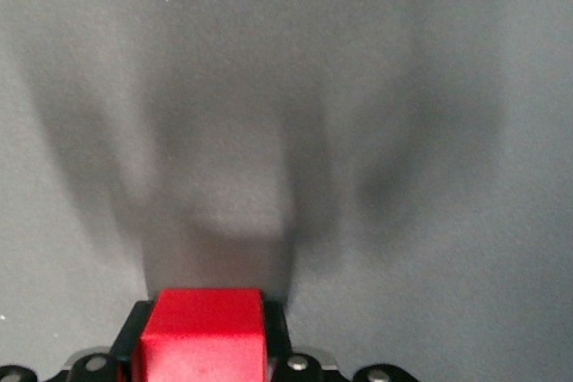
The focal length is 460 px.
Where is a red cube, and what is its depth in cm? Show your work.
Pixel: (203, 339)
Endpoints: (142, 369), (265, 369)
Apparent size = 265 − 142 = 123 px
True size ≈ 3.5 cm
Depth = focal length × true size / apparent size = 460 × 3.5 / 123 = 13.1 cm
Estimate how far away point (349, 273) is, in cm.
15.6
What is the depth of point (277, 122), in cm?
14.0
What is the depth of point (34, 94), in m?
0.140
